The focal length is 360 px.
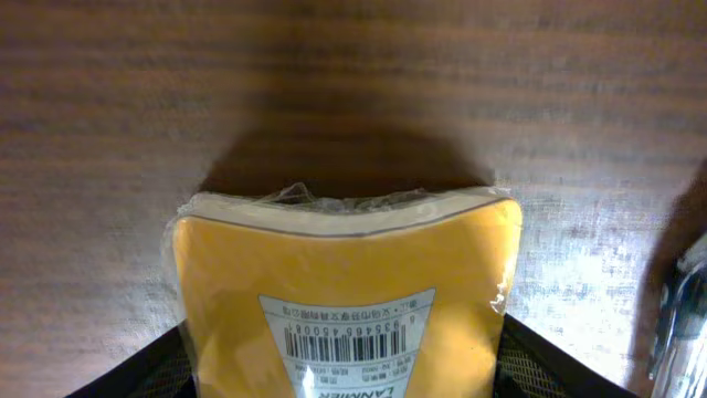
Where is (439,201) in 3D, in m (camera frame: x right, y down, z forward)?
(0.017, 0.000, 0.074)

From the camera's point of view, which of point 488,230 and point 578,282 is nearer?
point 488,230

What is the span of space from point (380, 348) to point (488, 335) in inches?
0.99

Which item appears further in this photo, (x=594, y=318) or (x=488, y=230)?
(x=594, y=318)

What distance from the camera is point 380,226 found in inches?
2.53

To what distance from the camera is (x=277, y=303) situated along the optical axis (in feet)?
0.212

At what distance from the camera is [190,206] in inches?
3.17

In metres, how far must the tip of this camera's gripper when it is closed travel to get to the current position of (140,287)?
0.057

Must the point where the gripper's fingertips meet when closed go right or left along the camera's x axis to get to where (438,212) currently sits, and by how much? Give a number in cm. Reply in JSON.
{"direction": "right", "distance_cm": 1.7}

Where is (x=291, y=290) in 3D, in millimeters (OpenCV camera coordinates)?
(-11, 16, 64)

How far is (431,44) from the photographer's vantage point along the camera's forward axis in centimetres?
7.3

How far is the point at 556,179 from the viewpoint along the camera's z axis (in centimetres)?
8.4

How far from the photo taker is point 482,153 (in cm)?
8.1

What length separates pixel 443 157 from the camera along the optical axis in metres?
0.082

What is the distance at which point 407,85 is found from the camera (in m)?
0.076

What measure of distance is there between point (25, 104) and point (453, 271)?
9.6cm

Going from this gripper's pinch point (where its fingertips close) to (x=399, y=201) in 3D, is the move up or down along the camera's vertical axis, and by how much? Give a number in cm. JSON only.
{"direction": "up", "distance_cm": 3.3}

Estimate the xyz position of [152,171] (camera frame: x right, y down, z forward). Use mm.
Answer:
(-47, -7, 83)

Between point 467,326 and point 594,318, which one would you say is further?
point 594,318

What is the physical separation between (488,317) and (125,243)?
3.48 inches

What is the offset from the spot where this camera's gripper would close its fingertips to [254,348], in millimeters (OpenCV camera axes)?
(-18, -6, -28)

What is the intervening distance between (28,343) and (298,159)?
0.321 ft

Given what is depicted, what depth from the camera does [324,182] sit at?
8.4cm

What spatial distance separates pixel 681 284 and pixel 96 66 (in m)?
0.147

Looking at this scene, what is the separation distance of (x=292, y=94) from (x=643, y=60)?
0.074 metres
